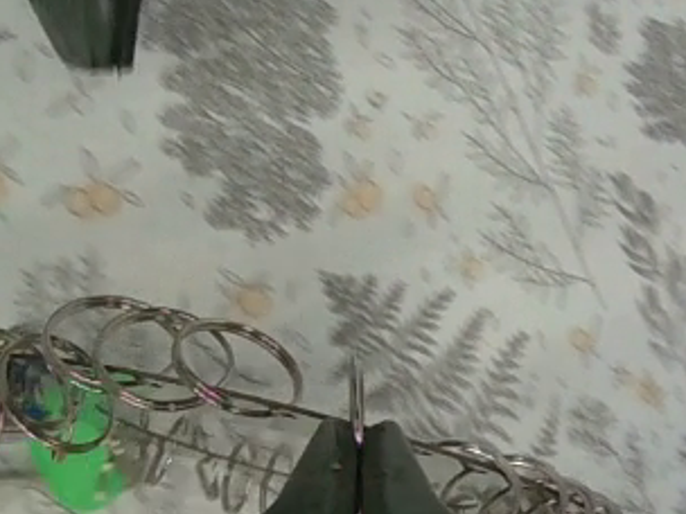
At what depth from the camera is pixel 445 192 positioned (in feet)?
1.24

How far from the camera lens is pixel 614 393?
39.8 centimetres

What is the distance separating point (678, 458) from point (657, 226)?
0.10 m

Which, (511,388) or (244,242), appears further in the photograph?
(511,388)

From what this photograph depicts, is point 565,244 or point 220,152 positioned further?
point 565,244

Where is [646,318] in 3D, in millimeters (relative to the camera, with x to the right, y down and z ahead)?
(129, 27, 410)

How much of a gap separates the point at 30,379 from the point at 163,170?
8.2 centimetres

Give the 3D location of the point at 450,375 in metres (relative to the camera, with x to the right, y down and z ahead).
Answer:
(0.041, 0.045, 0.366)

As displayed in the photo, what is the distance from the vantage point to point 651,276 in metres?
0.41

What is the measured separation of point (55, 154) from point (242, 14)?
0.278ft

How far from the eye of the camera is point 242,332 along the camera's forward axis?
334mm

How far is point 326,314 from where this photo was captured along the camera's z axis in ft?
1.14

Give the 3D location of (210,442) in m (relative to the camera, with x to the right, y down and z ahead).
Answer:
(-0.044, 0.062, 0.324)

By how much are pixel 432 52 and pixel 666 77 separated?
0.12 metres

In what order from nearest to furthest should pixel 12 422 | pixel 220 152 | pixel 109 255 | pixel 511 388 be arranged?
1. pixel 12 422
2. pixel 109 255
3. pixel 220 152
4. pixel 511 388

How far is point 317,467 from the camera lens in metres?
0.12

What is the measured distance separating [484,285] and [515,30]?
4.21 inches

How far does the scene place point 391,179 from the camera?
36.7 cm

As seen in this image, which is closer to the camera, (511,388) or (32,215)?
(32,215)

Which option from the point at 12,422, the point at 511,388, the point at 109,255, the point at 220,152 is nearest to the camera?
the point at 12,422

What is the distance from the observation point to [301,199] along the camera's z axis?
351 millimetres

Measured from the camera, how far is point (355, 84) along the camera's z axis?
367 mm

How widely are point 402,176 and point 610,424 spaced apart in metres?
0.13
